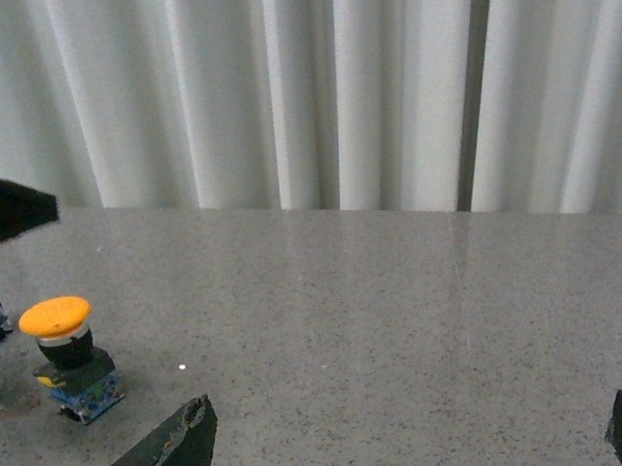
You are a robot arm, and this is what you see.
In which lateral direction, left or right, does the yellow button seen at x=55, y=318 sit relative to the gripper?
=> left
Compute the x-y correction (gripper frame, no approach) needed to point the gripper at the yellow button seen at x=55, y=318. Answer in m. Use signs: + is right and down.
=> [-0.190, 0.087]
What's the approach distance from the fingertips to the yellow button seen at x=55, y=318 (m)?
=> 0.171
